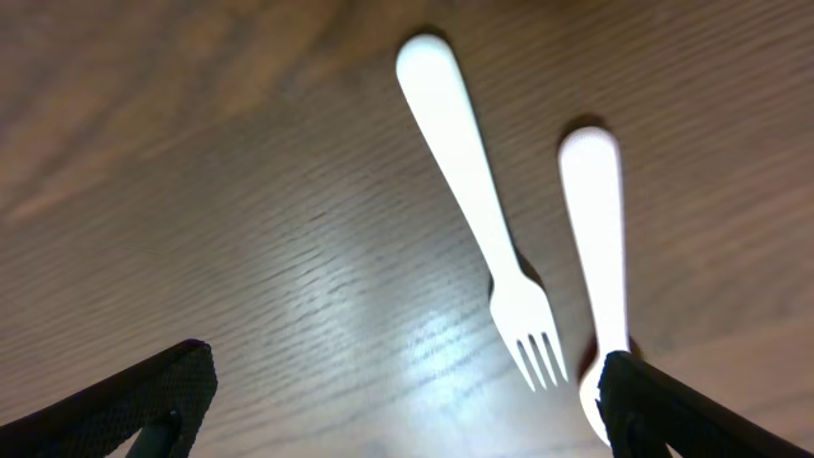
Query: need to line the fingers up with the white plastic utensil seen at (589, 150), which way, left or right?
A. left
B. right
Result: B
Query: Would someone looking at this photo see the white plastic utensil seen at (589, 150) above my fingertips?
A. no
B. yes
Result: B
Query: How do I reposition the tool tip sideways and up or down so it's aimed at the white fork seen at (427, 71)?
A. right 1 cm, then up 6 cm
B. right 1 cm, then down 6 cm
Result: A
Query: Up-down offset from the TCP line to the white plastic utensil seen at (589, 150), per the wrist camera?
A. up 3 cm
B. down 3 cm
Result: A
